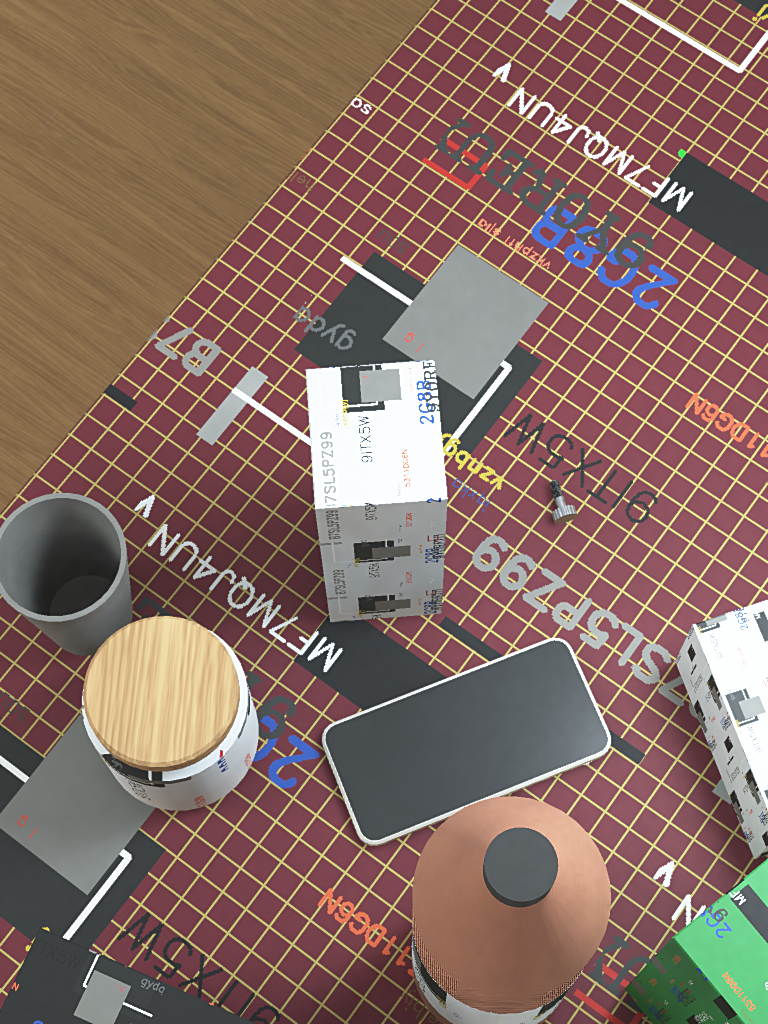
camera depth of the phone at pixel [465, 741] (centimeters):
111
the surface at [537, 793] depth estimate (centimeters):
111
the surface at [537, 793] → the phone at pixel [465, 741] length (centimeters):
5
farther-by the jar at pixel [170, 713] vs the bottle at pixel [505, 912] (centimeters):
21
the box at pixel [379, 488] range from camera (centimeters):
96
distance camera to the surface at [498, 764] (centimeters):
110
depth at the surface at [111, 241] (centimeters):
229
the surface at [129, 955] distance from viewpoint (centimeters):
108
